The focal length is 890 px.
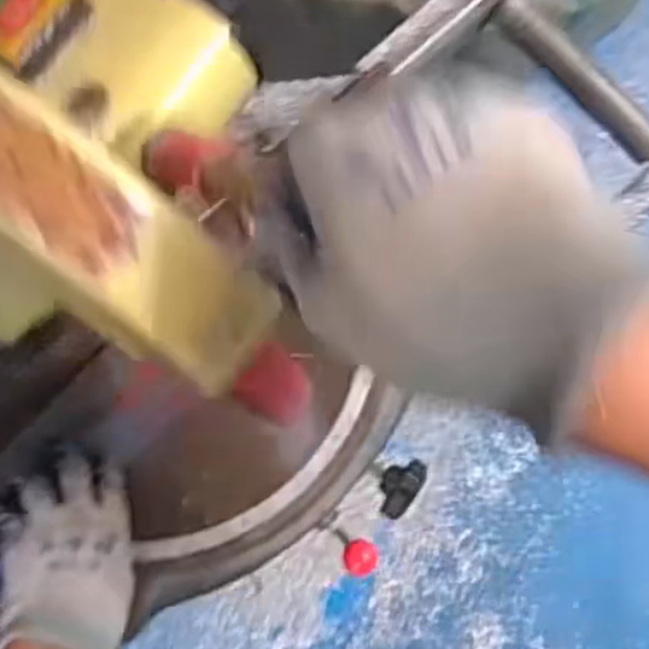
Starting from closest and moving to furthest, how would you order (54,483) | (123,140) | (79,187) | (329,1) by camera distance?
(79,187), (123,140), (54,483), (329,1)

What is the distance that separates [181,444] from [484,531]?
79.6 cm

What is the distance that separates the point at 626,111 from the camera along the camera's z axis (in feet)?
2.516

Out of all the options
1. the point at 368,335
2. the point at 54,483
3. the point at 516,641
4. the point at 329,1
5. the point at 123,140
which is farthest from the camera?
the point at 516,641

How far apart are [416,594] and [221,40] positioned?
1.073m

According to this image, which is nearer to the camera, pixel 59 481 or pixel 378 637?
pixel 59 481

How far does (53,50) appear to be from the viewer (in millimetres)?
462

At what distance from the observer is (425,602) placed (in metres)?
1.357

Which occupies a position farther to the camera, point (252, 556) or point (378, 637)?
point (378, 637)

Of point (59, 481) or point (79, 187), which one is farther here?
point (59, 481)

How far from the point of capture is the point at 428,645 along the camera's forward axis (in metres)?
1.347

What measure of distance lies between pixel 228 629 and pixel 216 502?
710 millimetres

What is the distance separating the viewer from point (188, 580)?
0.676 metres

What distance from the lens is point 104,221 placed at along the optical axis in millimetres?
325

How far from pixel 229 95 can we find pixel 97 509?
316mm

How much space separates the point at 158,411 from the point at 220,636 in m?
0.755

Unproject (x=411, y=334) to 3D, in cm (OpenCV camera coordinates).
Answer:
(2.5, 0.3, 25.2)

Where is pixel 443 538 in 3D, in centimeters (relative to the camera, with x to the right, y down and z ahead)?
(18.3, 32.8, 137.1)

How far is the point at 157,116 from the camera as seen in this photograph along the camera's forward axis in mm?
452

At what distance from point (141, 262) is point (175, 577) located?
400 mm

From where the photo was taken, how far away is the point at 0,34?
45.9 cm

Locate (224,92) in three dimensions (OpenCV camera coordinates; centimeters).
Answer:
(-5.3, -12.3, 47.0)

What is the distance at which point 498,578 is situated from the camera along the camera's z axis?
1360 millimetres
